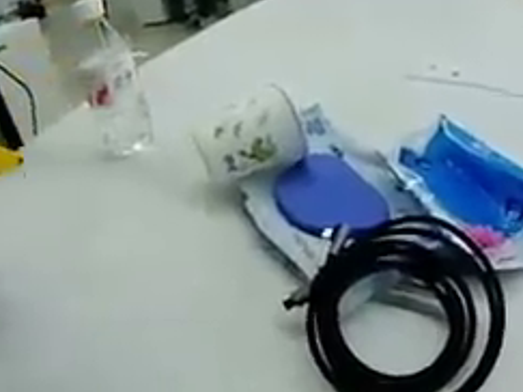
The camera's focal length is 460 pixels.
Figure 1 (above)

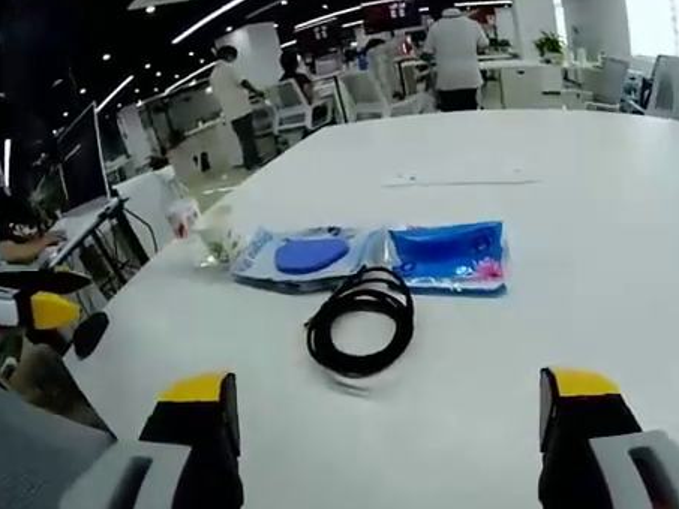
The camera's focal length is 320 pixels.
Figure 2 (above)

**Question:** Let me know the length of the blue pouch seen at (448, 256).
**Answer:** 12.7 cm.

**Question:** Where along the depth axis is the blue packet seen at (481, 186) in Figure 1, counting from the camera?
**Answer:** 31.2 cm.

